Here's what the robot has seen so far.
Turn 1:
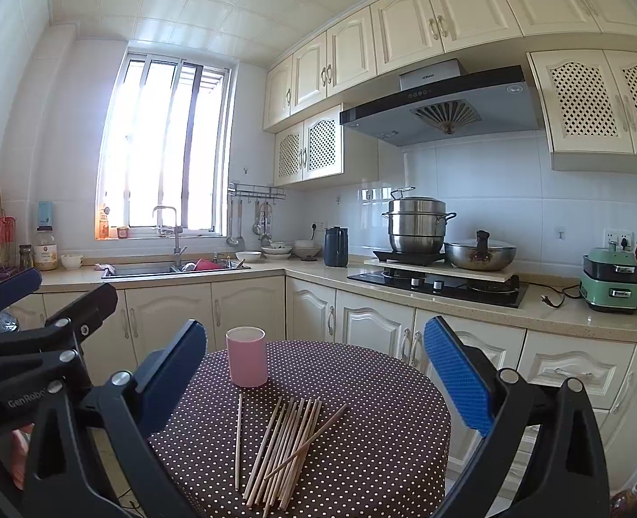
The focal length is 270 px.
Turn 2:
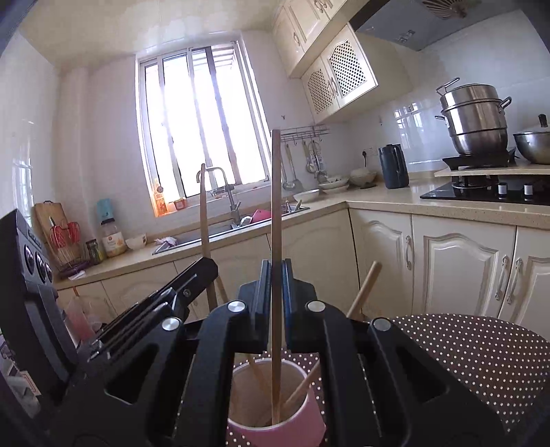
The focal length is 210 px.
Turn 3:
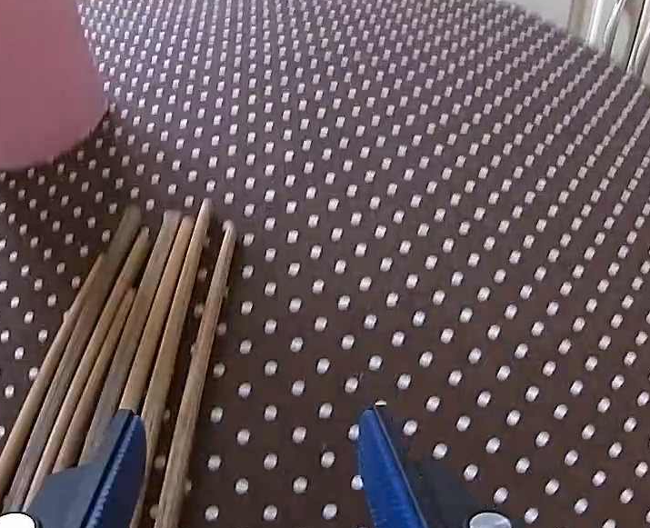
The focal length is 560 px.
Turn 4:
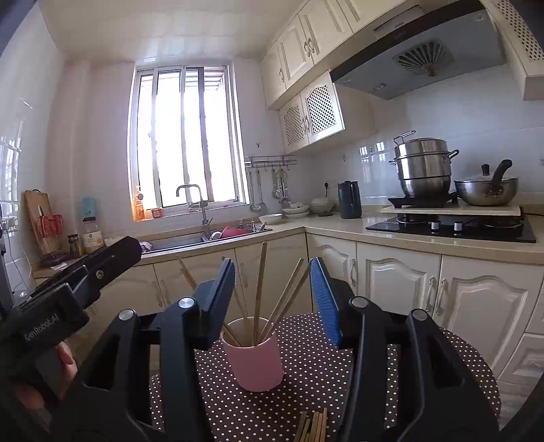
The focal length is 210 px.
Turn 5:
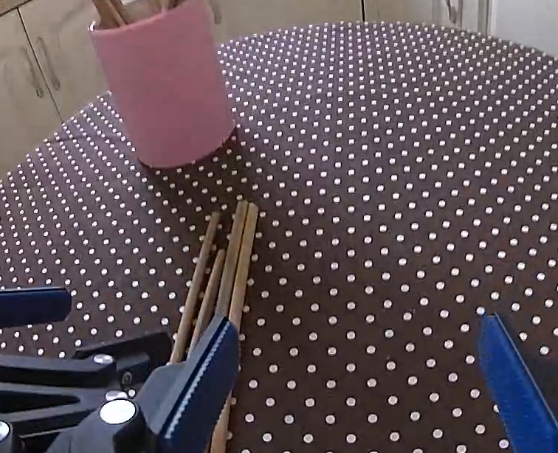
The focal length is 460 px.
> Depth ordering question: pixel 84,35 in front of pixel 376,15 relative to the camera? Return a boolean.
True
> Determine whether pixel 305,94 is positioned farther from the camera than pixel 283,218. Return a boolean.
True
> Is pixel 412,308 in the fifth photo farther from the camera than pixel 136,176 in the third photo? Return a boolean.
False
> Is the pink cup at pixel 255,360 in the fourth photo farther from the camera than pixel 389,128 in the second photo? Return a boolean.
False
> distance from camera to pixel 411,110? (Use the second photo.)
976mm.
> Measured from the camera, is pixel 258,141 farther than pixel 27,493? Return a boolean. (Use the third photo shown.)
True
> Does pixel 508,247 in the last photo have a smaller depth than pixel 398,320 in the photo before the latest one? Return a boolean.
False
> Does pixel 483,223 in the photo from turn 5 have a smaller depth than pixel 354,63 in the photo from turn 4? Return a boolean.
True
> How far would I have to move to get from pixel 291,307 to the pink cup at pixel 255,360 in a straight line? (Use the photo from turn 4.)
1027mm.
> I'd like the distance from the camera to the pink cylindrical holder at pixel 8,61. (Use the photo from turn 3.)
209mm.
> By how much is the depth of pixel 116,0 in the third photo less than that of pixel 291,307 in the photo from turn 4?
797mm.
